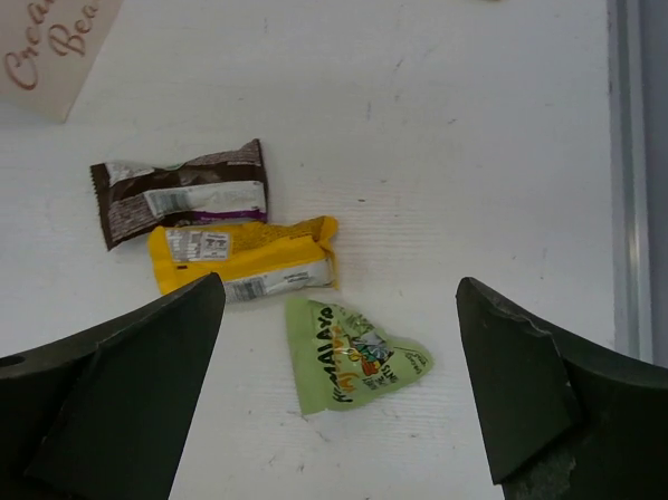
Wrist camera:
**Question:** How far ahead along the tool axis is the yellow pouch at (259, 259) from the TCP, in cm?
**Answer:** Approx. 8.8cm

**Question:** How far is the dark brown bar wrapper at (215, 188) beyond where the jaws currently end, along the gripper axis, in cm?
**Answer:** Approx. 13.1cm

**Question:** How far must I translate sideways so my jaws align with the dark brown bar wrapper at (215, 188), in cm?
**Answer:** 9.1cm left

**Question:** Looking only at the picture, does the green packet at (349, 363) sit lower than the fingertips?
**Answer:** Yes

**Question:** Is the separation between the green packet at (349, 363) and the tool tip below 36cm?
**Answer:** Yes

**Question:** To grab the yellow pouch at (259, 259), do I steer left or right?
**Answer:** Left

